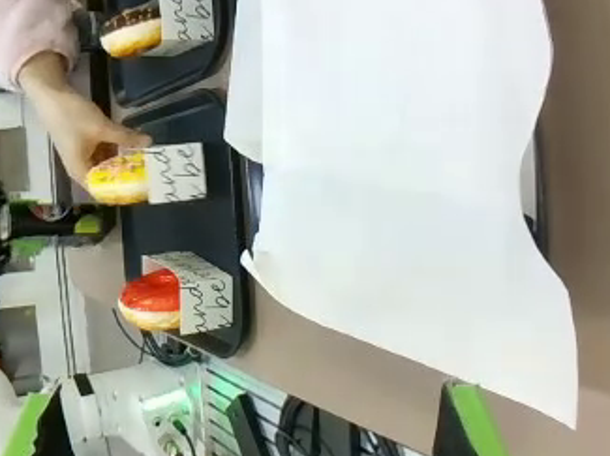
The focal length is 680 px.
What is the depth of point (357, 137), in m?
0.415
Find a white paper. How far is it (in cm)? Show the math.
Pixel: (175, 164)
Opposite edges: (148, 176), (204, 169)
Span in the image = sqrt((204 - 148)^2 + (176 - 169)^2) = 56 px
Physical span: about 5.3 cm
Distance = focal length * physical span / span in the image = 680 * 5.3 / 56 = 64.4 cm
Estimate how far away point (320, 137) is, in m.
0.443
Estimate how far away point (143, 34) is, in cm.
60.9
